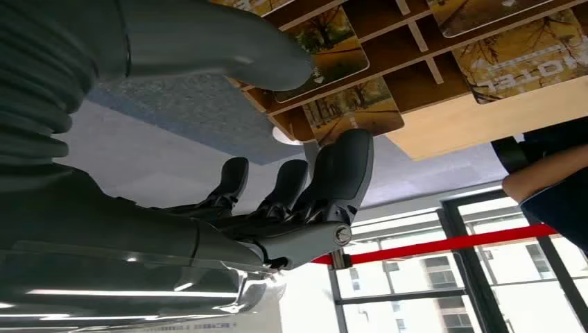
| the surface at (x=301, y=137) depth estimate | 268 millimetres |
